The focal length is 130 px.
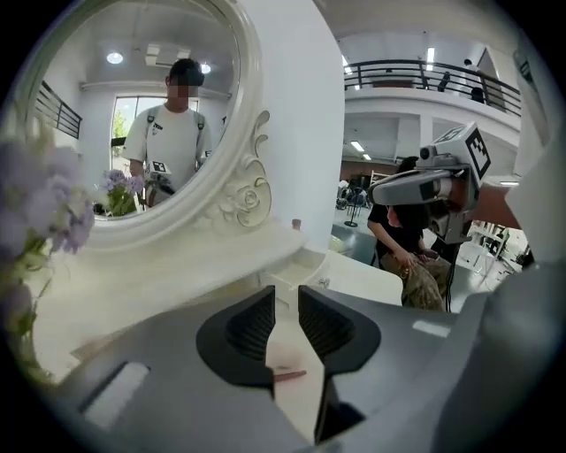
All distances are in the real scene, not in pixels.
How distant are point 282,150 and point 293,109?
0.525ft

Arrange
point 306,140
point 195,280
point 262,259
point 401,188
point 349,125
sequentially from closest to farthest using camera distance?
point 401,188, point 195,280, point 262,259, point 306,140, point 349,125

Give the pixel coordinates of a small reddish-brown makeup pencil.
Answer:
(290, 376)

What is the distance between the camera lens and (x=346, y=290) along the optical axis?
29.8 centimetres

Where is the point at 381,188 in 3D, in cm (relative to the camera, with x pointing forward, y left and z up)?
(13.2, -11.1, 4.2)

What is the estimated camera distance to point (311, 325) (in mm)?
79

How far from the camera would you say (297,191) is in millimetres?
537

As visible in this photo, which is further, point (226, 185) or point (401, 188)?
point (226, 185)

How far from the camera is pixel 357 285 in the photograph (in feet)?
1.029

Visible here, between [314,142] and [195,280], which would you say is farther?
[314,142]

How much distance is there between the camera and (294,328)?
8.19 inches

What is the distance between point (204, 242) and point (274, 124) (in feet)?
1.240

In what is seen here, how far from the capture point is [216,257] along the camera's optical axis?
25.0 cm

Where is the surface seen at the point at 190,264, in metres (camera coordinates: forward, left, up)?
(0.217, 0.180, -0.076)

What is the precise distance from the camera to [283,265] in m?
0.338

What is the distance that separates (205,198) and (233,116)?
18.8 cm

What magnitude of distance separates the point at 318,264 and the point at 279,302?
0.138m

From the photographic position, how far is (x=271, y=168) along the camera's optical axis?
1.290 ft

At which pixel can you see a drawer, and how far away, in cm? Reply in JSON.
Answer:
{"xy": [292, 271], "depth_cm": 34.9}
